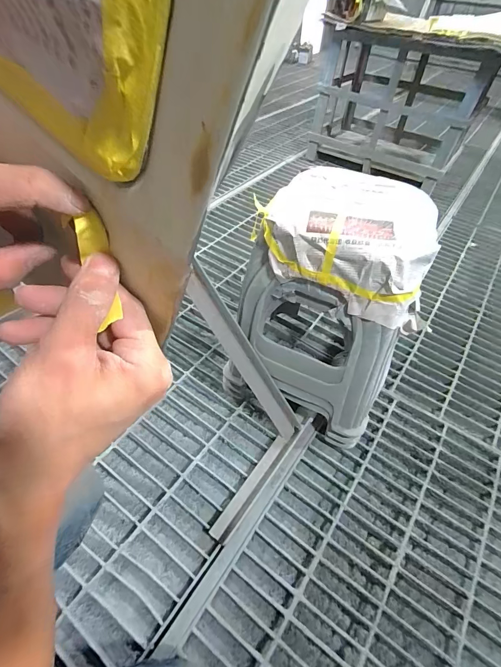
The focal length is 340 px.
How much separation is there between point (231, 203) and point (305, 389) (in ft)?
4.044

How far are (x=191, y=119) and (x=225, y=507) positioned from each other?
80.6cm

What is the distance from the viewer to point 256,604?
653 mm

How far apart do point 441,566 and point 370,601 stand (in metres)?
0.168

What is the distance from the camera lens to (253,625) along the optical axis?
0.633 m

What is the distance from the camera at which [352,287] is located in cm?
56.2

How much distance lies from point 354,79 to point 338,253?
202.8cm

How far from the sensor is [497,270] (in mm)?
1369

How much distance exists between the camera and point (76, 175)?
0.149 metres

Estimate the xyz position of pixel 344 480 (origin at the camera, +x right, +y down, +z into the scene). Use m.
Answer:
(0.228, 0.354, 0.818)

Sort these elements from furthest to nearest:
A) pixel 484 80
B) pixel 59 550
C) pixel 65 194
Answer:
pixel 484 80, pixel 59 550, pixel 65 194

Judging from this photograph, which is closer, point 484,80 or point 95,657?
point 95,657

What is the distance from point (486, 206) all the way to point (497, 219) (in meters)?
0.152

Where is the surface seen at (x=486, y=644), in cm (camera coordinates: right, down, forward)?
(43.3, 57.0, 62.1)

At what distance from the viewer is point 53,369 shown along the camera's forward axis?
15.1 cm

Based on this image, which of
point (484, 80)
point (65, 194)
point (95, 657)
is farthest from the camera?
point (484, 80)

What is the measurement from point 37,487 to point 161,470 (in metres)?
0.732

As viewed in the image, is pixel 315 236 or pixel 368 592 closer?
pixel 315 236

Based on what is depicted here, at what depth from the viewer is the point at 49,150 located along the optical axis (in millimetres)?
148

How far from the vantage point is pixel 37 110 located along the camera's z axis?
0.134 metres

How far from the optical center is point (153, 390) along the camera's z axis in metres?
0.178

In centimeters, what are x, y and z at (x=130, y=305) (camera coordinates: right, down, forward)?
(-6.6, -1.6, 18.7)
